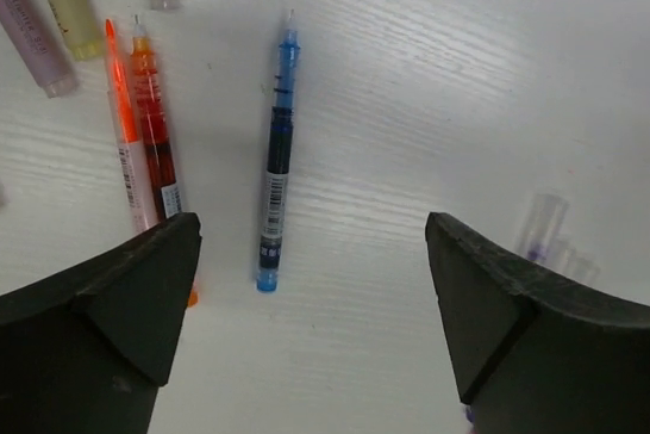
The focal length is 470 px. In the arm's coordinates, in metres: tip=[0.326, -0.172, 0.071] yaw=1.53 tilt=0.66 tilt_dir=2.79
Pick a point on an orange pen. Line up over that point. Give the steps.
Orange pen: pixel (132, 157)
Going straight down, the gripper lands at: (288, 178)
Gap right in the picture: about -0.062 m
Gap up in the picture: about 0.013 m
Picture right, in the arm's axes = (cos(yaw), sin(yaw)) = (cos(1.53), sin(1.53)) = (0.041, 0.999)
Picture up, in the arm's axes = (-sin(yaw), cos(yaw)) = (-0.999, 0.041)
Move = gap right * picture right + gap up * picture up = -0.062 * (0.041, 0.999) + 0.013 * (-0.999, 0.041) = (-0.016, -0.061) m
Target = tip + move = (0.326, -0.172) + (-0.016, -0.061) = (0.310, -0.233) m
Distance to move = sqrt((-0.016)^2 + (-0.061)^2) = 0.063 m
Already lined up (within 0.02 m)? 0.063 >= 0.02, so no
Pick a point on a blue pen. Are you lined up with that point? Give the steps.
Blue pen: pixel (281, 134)
Going straight down, the gripper lands at: (288, 178)
Gap right in the picture: about -0.003 m
Gap up in the picture: about 0.020 m
Picture right, in the arm's axes = (cos(yaw), sin(yaw)) = (cos(1.53), sin(1.53)) = (0.041, 0.999)
Picture up, in the arm's axes = (-sin(yaw), cos(yaw)) = (-0.999, 0.041)
Move = gap right * picture right + gap up * picture up = -0.003 * (0.041, 0.999) + 0.020 * (-0.999, 0.041) = (-0.020, -0.002) m
Target = tip + move = (0.326, -0.172) + (-0.020, -0.002) = (0.306, -0.174) m
Distance to move = sqrt((-0.020)^2 + (-0.002)^2) = 0.02010 m
Lined up (within 0.02 m)? 0.02010 >= 0.02, so no
